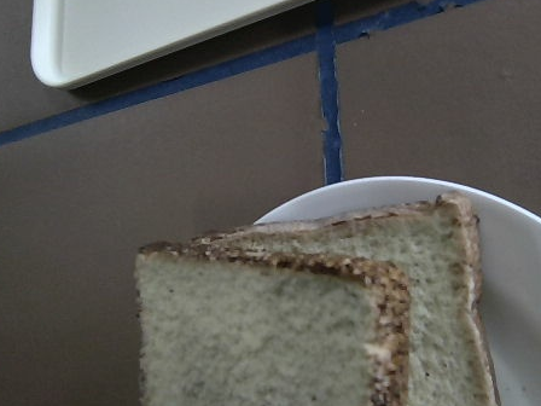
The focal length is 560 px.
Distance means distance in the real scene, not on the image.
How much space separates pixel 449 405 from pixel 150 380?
3.76 inches

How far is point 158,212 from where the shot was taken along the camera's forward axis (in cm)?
31.2

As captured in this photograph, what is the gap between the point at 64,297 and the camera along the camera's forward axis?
1.112ft

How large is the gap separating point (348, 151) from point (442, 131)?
44mm

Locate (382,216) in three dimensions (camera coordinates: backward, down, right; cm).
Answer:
(-19.1, 0.5, 3.9)

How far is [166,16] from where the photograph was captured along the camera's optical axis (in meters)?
0.332

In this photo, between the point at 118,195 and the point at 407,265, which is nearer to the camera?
the point at 407,265

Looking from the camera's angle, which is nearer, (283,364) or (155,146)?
(283,364)

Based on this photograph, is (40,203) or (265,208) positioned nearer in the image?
(265,208)

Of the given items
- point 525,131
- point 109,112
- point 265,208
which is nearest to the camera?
point 525,131

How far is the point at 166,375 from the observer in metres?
0.158

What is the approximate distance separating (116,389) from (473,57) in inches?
9.61

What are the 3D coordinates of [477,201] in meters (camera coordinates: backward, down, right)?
(-0.190, -0.001, 0.072)

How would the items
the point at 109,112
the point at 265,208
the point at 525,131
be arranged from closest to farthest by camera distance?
the point at 525,131 < the point at 265,208 < the point at 109,112

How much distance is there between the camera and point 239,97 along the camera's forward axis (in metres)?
0.297

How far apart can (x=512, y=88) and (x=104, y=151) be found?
0.766 ft

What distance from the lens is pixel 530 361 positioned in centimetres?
18.8

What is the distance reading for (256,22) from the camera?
300 mm

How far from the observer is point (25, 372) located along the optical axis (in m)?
0.345

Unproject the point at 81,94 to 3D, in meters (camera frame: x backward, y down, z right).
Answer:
(-0.364, -0.069, -0.120)

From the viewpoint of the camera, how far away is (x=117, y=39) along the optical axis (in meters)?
0.351

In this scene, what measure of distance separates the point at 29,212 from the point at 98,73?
0.337ft

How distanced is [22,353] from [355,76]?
25.7 centimetres
